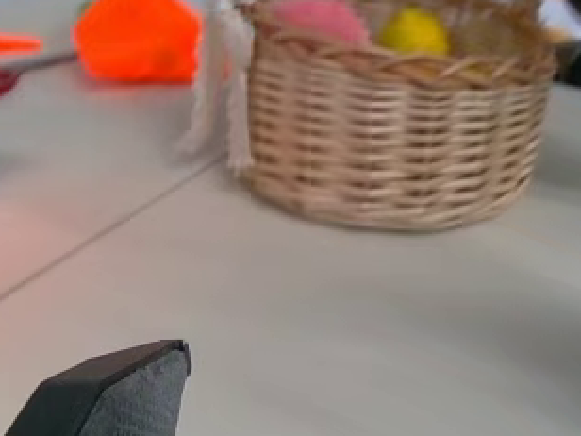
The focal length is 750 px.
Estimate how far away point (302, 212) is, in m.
0.424
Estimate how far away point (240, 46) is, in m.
0.402
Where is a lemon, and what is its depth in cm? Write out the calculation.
Pixel: (415, 29)
Endpoints: (386, 28), (448, 33)
Size in pixels = √((448 − 386)² + (33 − 28)²) = 62 px
True size ≈ 4.6 cm
Distance from the camera = focal length × true size / size in pixels = 750 × 4.6 / 62 = 55.6 cm
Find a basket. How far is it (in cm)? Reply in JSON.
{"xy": [357, 136], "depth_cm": 39.4}
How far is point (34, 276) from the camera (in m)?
0.354
